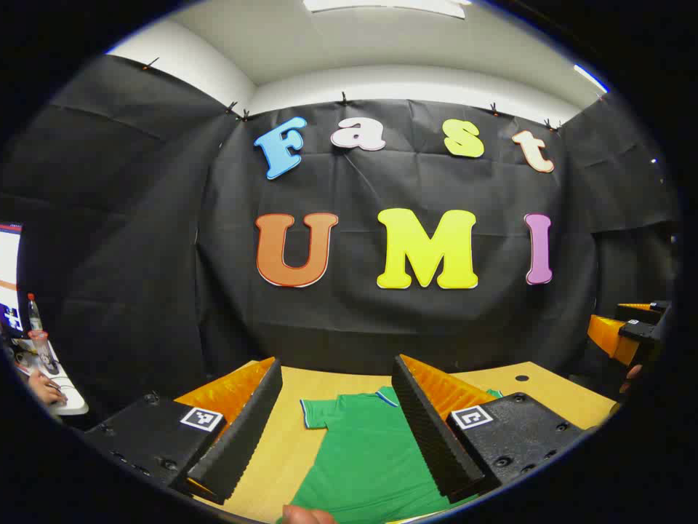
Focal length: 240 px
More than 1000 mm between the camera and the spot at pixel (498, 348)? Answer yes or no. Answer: no
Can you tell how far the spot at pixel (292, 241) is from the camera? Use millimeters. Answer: The spot at pixel (292, 241) sits about 807 mm away.
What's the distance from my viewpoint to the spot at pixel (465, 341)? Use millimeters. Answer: That's 649 mm.
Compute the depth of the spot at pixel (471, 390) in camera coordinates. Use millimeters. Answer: Roughly 91 mm.
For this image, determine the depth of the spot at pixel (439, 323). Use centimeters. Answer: I'd estimate 67.4 cm.
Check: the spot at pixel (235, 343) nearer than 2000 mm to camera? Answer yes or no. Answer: yes
